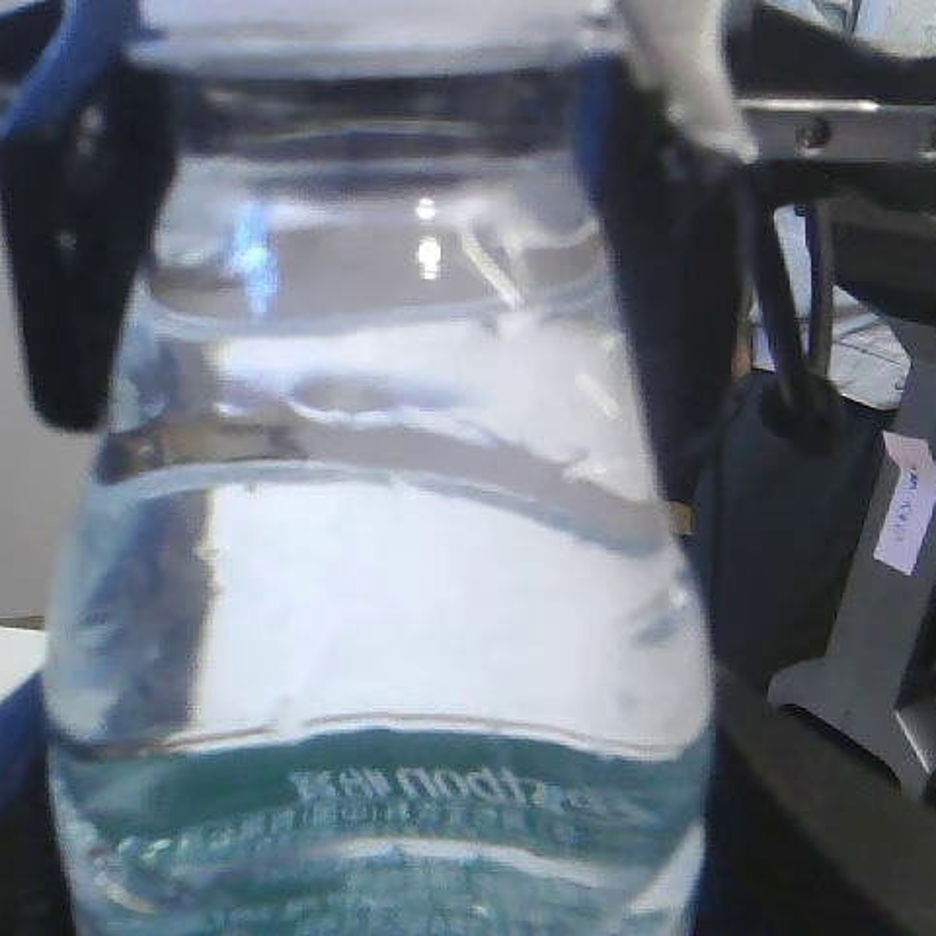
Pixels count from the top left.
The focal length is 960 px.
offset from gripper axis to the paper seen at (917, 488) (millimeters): right by 237 and down by 98
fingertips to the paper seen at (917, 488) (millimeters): 380
